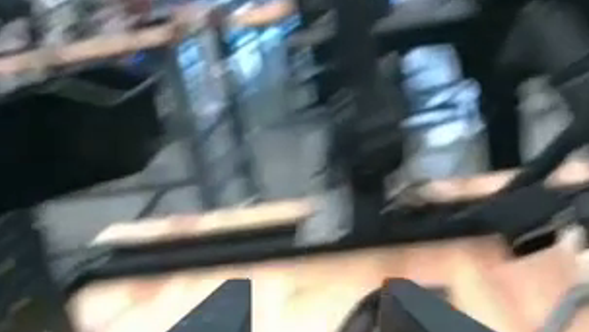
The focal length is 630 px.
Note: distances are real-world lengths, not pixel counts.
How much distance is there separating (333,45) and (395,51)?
1.854 feet

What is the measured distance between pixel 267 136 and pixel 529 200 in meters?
3.200

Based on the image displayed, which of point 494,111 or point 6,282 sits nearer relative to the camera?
point 6,282

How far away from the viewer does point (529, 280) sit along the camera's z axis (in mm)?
605

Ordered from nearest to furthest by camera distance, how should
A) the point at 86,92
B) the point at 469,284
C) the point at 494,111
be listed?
the point at 86,92 → the point at 469,284 → the point at 494,111

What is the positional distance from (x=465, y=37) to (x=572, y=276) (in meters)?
0.663

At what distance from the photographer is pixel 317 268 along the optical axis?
70.3cm

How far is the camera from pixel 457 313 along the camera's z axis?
3.44 inches

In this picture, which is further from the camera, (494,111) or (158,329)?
(494,111)

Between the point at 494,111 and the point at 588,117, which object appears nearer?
the point at 588,117

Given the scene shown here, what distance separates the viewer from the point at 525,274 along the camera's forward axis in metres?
0.617

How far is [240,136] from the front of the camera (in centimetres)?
284.7

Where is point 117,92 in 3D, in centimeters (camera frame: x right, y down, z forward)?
(-8.6, -3.6, 30.4)

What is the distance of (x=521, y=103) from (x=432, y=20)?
23.4 cm

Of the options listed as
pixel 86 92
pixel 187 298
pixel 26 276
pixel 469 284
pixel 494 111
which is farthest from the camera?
pixel 494 111

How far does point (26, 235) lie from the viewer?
1.348ft

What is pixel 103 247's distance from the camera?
847mm

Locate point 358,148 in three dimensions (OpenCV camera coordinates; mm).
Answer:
(67, -18, 678)

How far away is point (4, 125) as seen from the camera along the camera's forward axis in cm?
29.6

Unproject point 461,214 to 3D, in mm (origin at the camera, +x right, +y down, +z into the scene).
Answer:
(189, 56, 720)

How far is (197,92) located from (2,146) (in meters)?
2.127

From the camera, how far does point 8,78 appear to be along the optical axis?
2336 mm

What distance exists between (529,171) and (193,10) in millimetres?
1830
